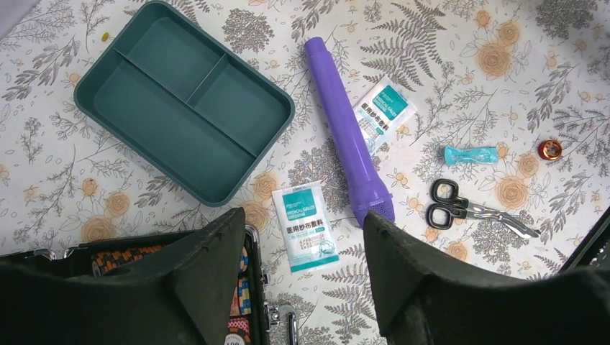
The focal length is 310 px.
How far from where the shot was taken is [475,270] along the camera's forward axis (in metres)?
0.077

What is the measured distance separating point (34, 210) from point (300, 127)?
0.330 m

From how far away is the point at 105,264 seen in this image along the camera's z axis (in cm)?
32.5

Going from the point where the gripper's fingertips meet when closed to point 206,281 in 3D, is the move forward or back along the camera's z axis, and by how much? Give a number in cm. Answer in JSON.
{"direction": "back", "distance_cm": 5.8}

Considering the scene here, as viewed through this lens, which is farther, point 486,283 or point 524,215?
point 524,215

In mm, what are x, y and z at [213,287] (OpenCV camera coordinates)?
(-30, 36, 99)

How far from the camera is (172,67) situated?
37.5 cm

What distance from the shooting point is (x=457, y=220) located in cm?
38.3

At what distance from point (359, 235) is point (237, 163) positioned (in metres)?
0.172

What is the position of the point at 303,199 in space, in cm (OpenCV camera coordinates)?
(-0.4, 2.8, 37.3)

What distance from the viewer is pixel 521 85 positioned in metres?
0.395

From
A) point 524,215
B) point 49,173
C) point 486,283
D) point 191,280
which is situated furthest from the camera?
point 524,215

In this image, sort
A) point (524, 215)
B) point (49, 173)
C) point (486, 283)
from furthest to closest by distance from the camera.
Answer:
1. point (524, 215)
2. point (49, 173)
3. point (486, 283)

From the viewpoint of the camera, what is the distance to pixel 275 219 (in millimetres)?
374

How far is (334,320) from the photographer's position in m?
0.370

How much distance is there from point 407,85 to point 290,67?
0.486 ft

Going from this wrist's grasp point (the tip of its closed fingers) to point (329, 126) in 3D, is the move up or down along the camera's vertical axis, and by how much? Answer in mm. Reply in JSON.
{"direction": "up", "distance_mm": 77}

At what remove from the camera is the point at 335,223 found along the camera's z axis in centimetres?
37.7

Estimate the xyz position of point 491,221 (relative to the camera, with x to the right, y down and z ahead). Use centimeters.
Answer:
(23.2, 5.7, 38.4)

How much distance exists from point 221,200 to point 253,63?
0.173 metres

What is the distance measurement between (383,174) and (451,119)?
0.370 ft

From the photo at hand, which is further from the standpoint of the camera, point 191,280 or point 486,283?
point 191,280

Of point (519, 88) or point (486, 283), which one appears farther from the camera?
point (519, 88)

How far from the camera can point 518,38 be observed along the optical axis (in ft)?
1.306

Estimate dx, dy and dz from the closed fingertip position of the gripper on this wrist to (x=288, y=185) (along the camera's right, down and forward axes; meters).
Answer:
(-0.020, -0.007, 0.227)

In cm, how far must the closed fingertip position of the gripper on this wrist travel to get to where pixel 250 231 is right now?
19.8
